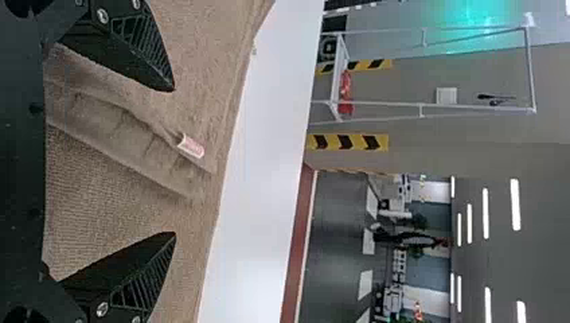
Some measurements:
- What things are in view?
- Gripper fingers, brown cloth, white surface, metal frame, striped markings, ceiling lights, a person
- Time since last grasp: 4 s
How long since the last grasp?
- 4 s
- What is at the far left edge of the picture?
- A black gripper with two fingers
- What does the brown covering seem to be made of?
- It seems to be made of a soft, textured fabric.
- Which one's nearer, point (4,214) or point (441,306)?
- point (4,214)
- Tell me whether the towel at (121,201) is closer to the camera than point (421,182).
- yes
